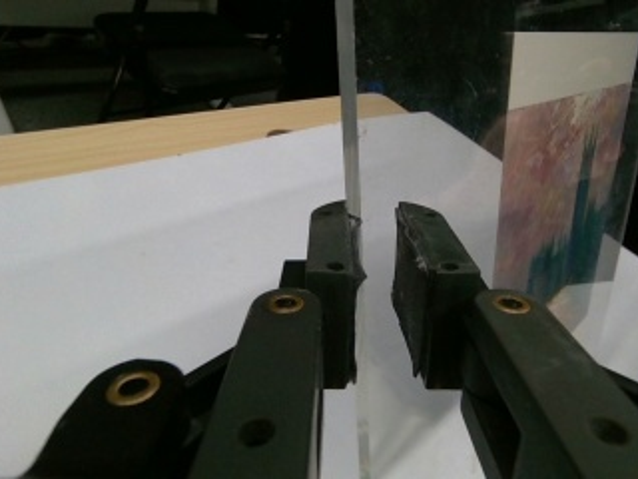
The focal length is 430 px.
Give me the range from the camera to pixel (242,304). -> 32.0 centimetres
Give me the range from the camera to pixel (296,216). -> 40.8 centimetres
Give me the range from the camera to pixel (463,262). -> 8.3 centimetres
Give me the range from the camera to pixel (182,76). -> 103.1 centimetres
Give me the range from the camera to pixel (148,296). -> 30.7 centimetres
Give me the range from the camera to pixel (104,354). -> 27.0 centimetres
